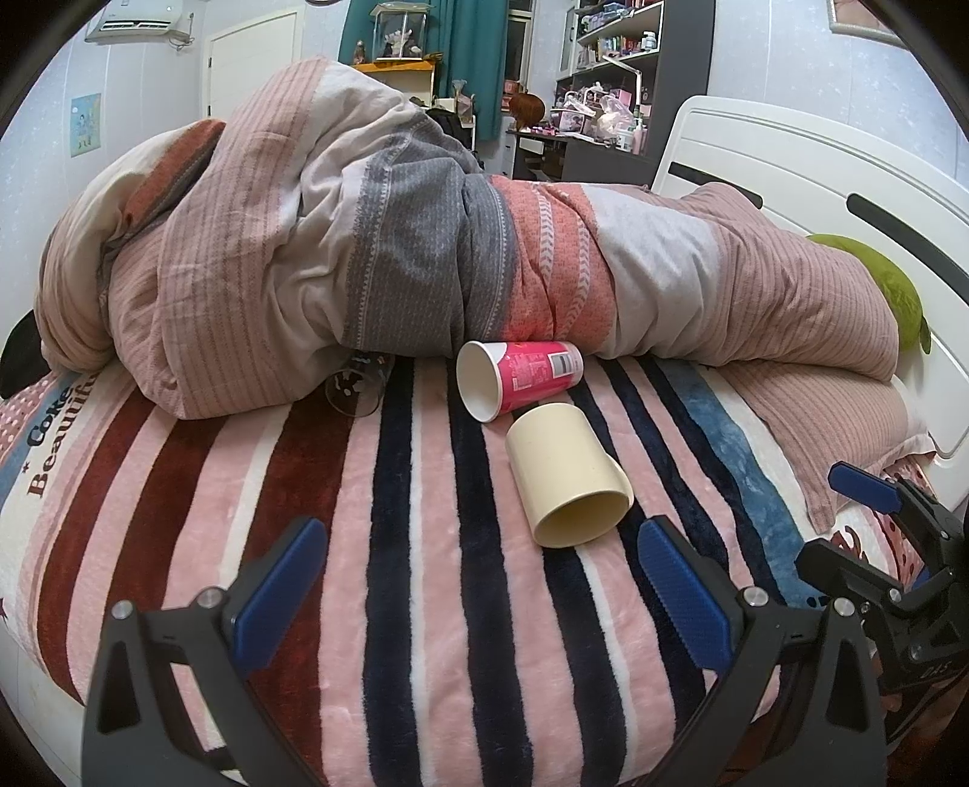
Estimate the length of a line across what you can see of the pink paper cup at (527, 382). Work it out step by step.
Real size ≈ 13.7 cm
Edge pixels: (456, 382), (578, 382)
Apparent size = 578 - 456 = 122 px
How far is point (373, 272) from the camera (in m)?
0.30
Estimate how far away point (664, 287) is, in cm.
35.8
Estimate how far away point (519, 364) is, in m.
0.36
